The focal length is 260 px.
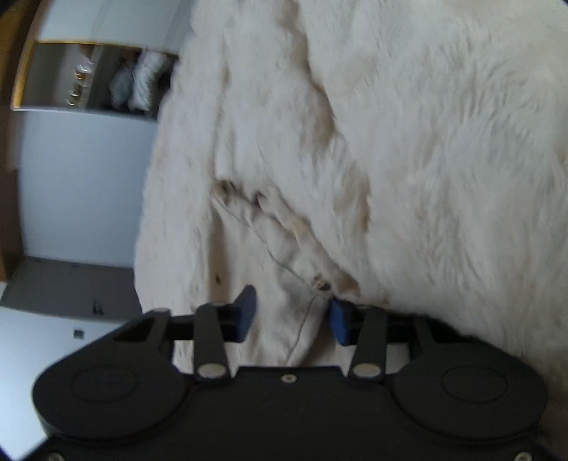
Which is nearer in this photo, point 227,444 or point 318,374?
point 227,444

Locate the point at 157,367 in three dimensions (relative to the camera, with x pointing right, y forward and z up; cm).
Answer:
(-3.4, 5.6, -3.3)

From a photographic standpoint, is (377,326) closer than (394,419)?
No

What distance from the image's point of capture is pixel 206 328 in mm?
78

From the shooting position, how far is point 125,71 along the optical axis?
1.453 meters

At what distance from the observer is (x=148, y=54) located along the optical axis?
1.397 m

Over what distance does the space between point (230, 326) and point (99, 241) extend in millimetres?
2851

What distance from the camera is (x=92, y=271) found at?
220.0cm

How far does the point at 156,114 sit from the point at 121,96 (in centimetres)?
35.7

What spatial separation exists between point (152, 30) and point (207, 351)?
220.0 centimetres

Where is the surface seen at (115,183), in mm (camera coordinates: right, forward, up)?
(-1585, 1986, 498)

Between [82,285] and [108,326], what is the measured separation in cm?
58.8

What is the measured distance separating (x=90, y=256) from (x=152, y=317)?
9.688ft

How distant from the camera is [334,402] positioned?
0.165ft

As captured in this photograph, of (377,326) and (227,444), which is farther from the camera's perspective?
(377,326)

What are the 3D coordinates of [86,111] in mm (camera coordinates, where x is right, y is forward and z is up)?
(-1679, 1512, 1047)

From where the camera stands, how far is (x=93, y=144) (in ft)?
5.602

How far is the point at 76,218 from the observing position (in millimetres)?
1961

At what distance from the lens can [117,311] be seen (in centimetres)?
198.5

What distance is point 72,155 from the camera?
1654 mm

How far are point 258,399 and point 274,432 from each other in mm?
10
